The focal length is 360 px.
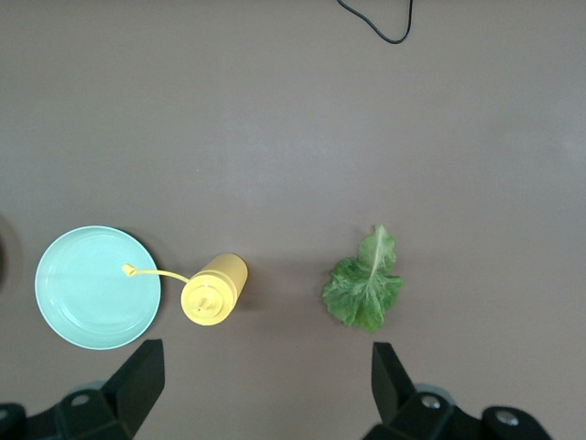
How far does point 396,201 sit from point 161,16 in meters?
0.47

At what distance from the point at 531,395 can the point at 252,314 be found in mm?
487

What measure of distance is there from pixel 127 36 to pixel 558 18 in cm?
68.0

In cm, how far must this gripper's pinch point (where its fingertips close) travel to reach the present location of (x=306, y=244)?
41.2

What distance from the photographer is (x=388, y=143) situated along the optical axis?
1.851 feet

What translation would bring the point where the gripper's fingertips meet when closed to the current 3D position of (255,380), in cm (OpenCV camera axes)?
(-5.6, 20.5, 42.4)

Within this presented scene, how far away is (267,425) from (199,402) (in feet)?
0.40

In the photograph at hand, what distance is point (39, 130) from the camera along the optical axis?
564mm

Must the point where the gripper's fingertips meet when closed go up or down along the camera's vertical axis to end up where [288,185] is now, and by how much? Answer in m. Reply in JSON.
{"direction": "up", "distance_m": 0.117}

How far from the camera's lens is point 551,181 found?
0.57m

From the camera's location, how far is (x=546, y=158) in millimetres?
565

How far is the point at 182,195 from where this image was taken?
1.868ft

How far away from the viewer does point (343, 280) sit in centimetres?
55.7

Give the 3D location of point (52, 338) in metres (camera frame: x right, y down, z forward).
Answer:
(-0.404, 0.195, 0.584)

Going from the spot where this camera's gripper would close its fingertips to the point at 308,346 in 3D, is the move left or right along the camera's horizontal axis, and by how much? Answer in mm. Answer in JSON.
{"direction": "right", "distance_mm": 32}

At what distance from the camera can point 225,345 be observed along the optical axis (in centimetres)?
58.4

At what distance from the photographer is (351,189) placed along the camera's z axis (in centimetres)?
56.8

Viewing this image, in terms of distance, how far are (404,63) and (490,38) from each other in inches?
5.58

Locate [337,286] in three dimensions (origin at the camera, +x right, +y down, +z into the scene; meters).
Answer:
(0.067, 0.103, 0.561)

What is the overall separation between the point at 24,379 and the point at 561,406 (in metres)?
0.90

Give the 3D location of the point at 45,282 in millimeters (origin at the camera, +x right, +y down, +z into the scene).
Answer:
(-398, 98, 559)

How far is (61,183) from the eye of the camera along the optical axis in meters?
0.57
